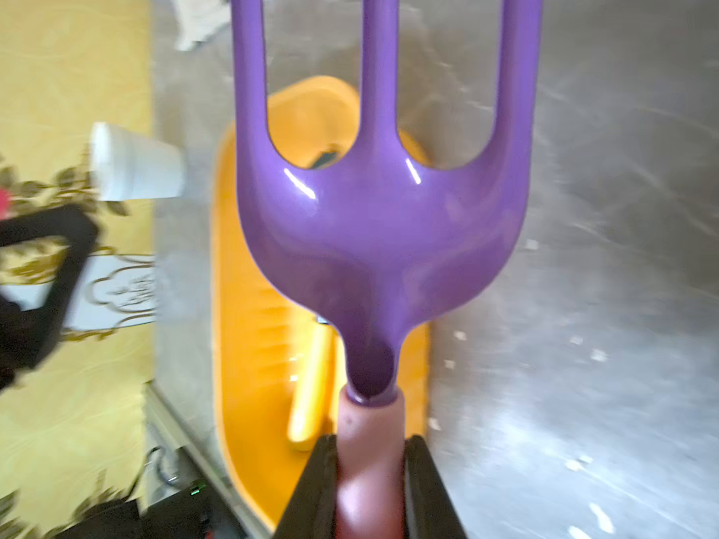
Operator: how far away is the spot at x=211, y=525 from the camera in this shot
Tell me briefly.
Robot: The estimated depth of the spot at x=211, y=525 from the camera is 41.5 cm.
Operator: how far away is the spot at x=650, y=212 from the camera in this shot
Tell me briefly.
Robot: The estimated depth of the spot at x=650, y=212 from the camera is 12.9 cm.
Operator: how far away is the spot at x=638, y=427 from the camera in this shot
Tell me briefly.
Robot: The estimated depth of the spot at x=638, y=427 from the camera is 13.5 cm.
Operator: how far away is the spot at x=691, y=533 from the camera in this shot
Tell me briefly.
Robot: The estimated depth of the spot at x=691, y=533 from the camera is 12.6 cm.
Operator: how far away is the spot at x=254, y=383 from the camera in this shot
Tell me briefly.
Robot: The estimated depth of the spot at x=254, y=383 from the camera is 27.8 cm.
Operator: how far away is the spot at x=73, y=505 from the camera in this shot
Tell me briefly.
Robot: The estimated depth of the spot at x=73, y=505 from the camera is 60.1 cm.
